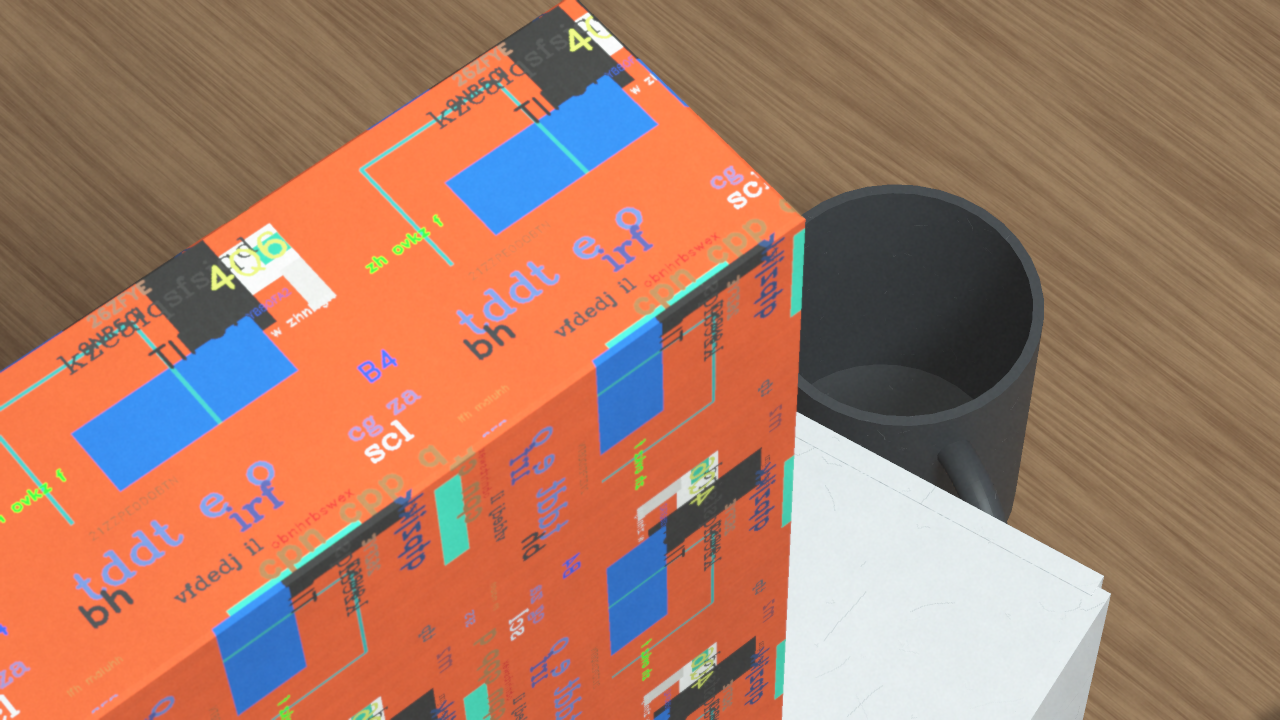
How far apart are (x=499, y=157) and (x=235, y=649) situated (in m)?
0.083

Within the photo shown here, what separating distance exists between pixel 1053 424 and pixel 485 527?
1.761 ft

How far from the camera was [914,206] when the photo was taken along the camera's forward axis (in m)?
0.928

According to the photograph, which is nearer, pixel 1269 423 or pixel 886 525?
pixel 886 525

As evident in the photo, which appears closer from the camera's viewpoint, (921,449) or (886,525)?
(886,525)

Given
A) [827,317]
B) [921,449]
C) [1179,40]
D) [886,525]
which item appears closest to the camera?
[886,525]

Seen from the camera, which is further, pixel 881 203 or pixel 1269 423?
pixel 1269 423

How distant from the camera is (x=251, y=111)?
1059 mm

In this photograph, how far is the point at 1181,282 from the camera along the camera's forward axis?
101.9cm

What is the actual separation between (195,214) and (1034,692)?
1.255 ft

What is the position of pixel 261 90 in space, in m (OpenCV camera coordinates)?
(-0.121, -0.086, 1.063)

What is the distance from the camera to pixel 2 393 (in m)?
0.464

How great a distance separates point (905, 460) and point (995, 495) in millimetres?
27

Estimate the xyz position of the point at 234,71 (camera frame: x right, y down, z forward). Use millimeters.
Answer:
(-130, -92, 1067)

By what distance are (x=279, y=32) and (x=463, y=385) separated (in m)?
0.628

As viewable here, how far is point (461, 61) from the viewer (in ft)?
3.502

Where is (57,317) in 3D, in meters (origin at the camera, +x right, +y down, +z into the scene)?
(-0.178, -0.013, 1.019)

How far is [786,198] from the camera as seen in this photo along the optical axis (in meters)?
1.038

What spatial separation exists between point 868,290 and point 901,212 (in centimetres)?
4.0

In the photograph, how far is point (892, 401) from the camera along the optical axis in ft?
3.260

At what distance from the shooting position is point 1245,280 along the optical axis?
3.343 feet

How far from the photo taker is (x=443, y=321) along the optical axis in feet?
1.537

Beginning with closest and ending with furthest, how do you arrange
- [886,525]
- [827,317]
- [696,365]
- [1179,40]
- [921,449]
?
1. [696,365]
2. [886,525]
3. [921,449]
4. [827,317]
5. [1179,40]
